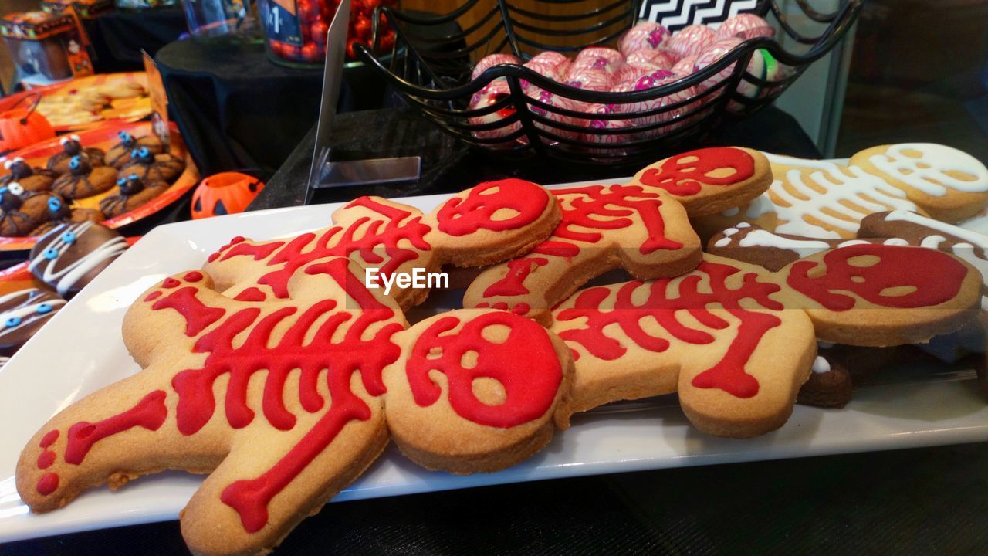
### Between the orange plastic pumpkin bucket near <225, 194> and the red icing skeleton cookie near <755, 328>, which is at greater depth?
the orange plastic pumpkin bucket

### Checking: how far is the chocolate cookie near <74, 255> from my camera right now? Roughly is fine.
It's roughly 14 inches from the lens.

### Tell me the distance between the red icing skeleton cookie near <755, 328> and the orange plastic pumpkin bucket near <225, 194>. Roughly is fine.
Approximately 14 inches.

